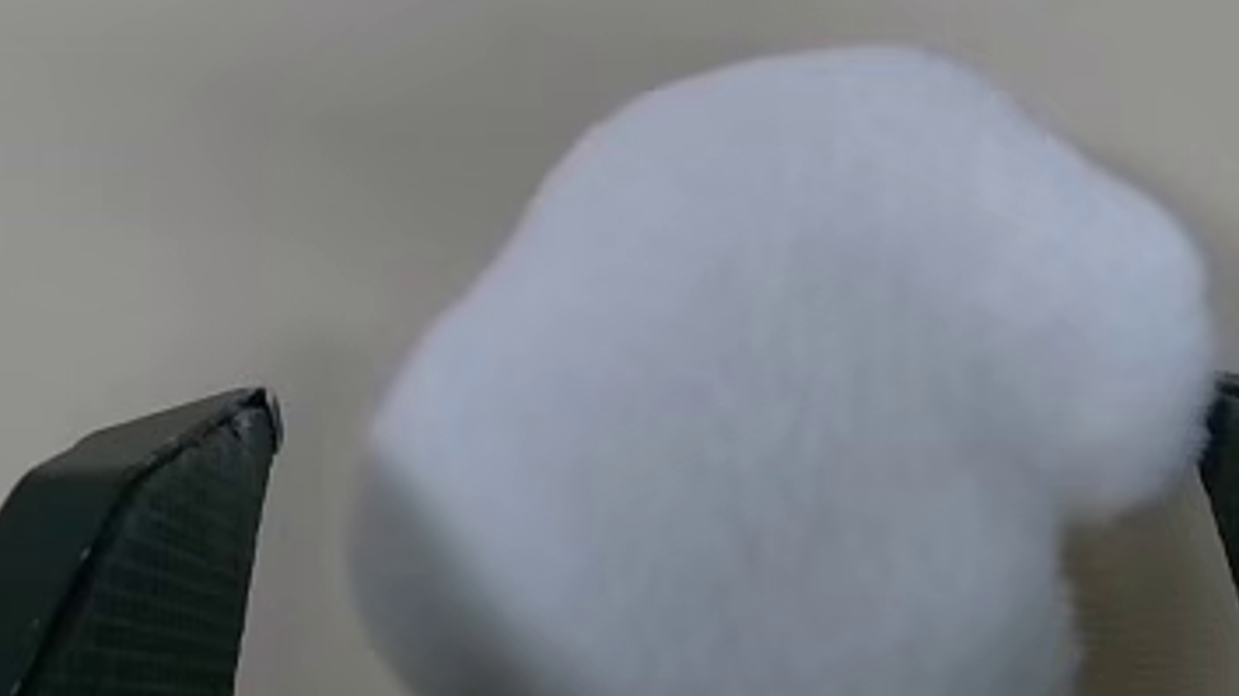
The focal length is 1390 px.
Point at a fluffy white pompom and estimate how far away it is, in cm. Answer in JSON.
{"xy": [792, 438], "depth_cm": 9.5}
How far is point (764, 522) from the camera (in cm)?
9.4
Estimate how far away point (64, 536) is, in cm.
7.2
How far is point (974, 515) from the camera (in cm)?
9.4
